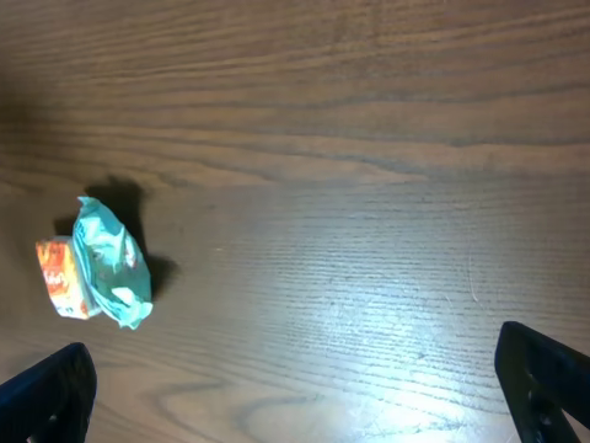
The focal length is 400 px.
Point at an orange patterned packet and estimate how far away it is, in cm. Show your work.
Pixel: (74, 305)
Opposite edges: (49, 240), (80, 317)
Apparent size = √((80 - 49)² + (317 - 240)²) = 83 px
Actual size ≈ 7.6 cm
Distance = focal length · actual size / apparent size = 400 · 7.6 / 83 = 36.6 cm
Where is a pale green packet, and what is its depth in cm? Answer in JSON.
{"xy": [110, 257], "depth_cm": 32.9}
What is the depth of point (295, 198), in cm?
29.4
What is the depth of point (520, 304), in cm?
25.5
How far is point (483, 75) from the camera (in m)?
0.232
